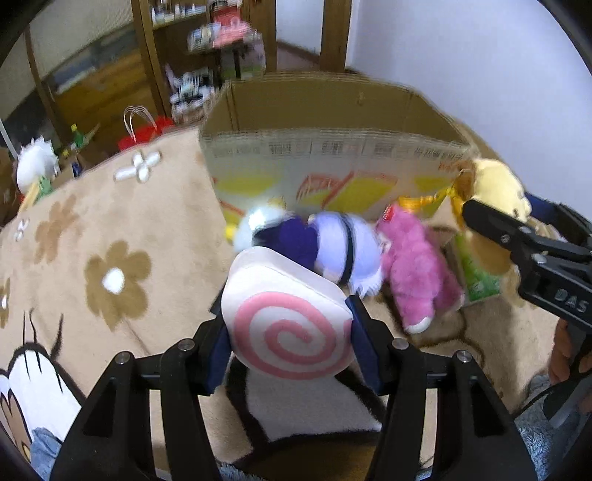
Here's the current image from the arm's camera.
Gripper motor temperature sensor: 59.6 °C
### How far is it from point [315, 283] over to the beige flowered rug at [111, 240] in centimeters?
27.9 cm

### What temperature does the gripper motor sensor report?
The gripper motor sensor reports a temperature of 59.6 °C.

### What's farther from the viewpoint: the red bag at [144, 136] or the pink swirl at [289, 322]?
the red bag

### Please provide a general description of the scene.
A black gripper holds a soft, rounded object above a beige fabric surface decorated with flowers. Several colourful plush toys lie in front of an open cardboard box, and a second gripper is visible on the right. Shelves and assorted household items appear in the background.

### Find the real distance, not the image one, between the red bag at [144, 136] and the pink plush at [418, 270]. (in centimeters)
89.0 cm

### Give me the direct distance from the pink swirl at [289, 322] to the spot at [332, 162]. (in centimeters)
12.4 cm

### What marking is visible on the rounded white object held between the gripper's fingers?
A pink spiral.

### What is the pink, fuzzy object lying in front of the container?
A plush toy.

